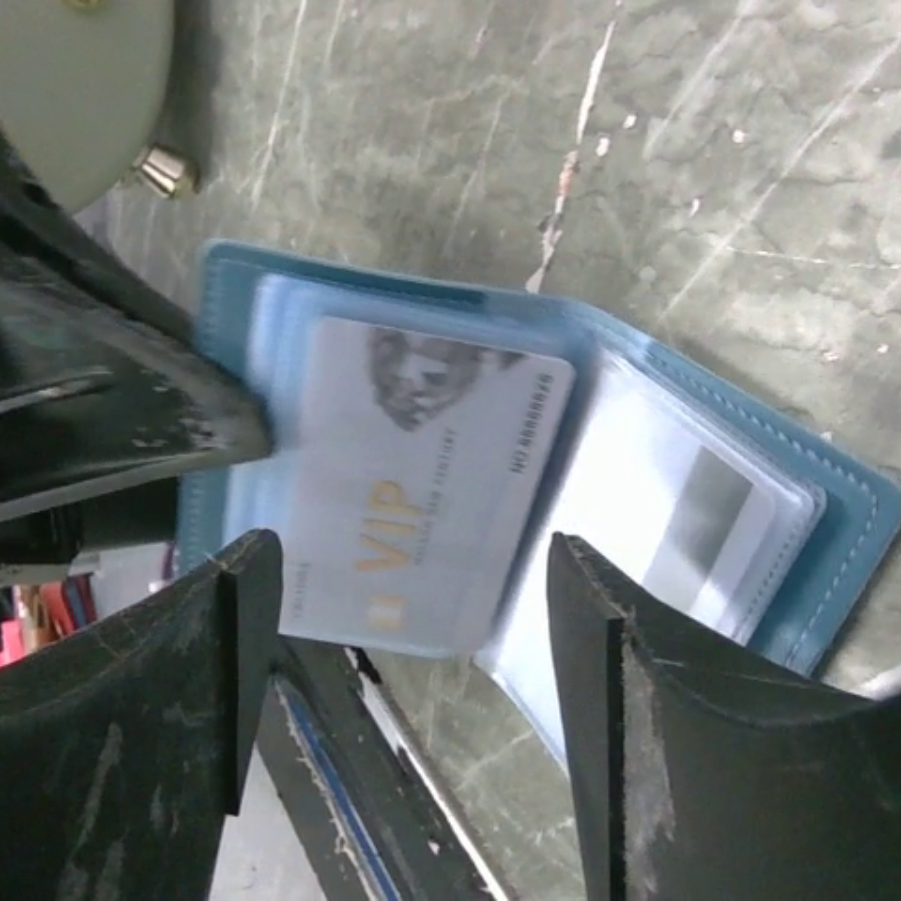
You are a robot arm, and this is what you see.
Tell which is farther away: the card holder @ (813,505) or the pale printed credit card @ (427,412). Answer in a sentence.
Of the card holder @ (813,505) and the pale printed credit card @ (427,412), the one farther from the camera is the pale printed credit card.
